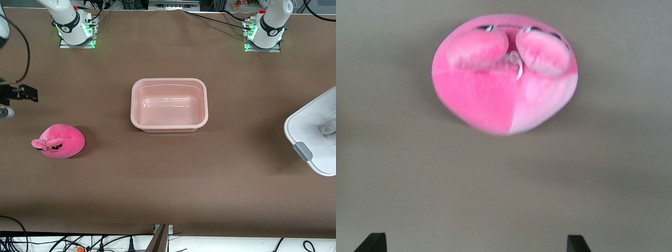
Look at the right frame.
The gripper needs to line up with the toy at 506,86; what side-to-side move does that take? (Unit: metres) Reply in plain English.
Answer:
The lateral move that lines the hand up with the toy at 506,86 is 0.018 m right.
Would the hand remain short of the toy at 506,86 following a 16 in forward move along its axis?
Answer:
No
